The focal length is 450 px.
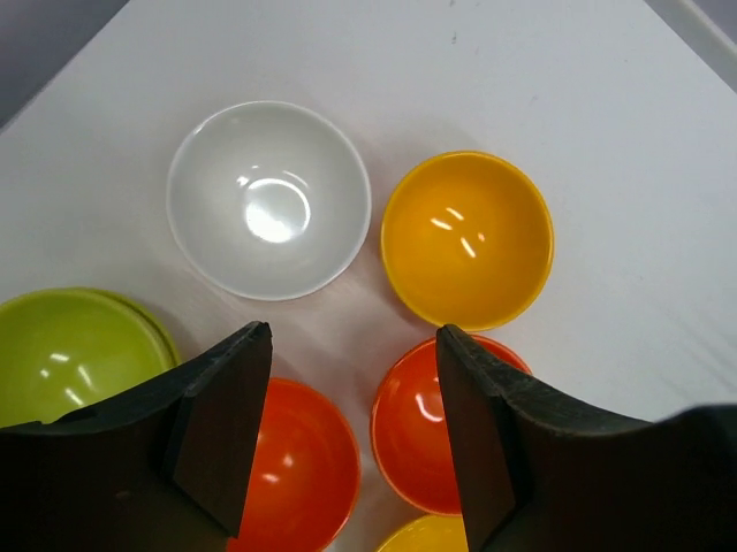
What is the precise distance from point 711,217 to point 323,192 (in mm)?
311

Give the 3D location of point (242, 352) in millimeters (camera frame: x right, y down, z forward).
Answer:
(-34, 18, 118)

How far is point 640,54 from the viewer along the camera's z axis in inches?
13.95

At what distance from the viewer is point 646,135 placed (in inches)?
13.89

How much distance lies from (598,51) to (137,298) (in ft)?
1.270

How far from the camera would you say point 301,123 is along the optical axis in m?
0.274

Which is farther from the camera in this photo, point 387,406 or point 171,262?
point 171,262

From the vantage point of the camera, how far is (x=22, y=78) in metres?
0.289

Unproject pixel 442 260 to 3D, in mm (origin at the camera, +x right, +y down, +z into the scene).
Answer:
(48, -15, 305)

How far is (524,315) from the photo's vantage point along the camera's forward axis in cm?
33.4

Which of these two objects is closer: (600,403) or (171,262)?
(171,262)

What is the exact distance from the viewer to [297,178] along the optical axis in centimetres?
30.0

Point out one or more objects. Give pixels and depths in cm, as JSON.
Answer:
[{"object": "bigger yellow bowl", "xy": [432, 535], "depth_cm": 27.9}, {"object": "orange-yellow bowl", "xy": [466, 239], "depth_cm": 30.6}, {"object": "round white bowl", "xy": [270, 198], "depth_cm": 30.0}, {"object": "lime green bowl", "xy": [69, 351], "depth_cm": 25.2}]

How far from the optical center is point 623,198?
348 millimetres

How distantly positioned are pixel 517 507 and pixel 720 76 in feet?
1.458

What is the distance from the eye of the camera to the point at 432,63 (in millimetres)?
330

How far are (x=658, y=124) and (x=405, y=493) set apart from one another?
0.338 meters

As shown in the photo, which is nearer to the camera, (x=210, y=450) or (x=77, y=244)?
(x=210, y=450)
